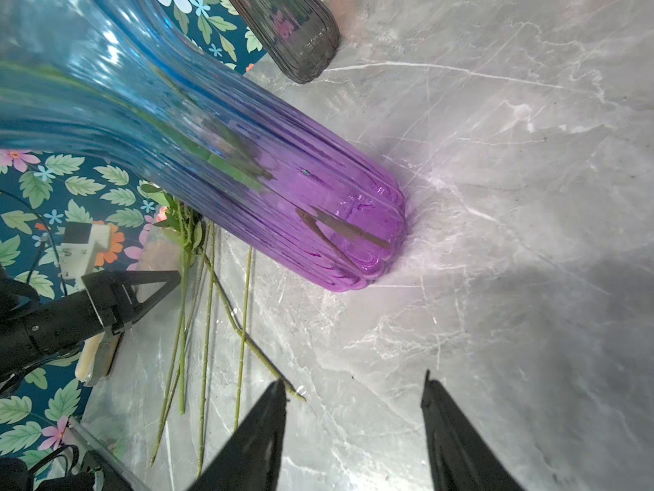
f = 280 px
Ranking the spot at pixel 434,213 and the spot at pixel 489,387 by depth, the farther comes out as the spot at pixel 434,213.
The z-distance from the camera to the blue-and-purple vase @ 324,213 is 17 cm.
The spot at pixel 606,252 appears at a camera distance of 13 cm.
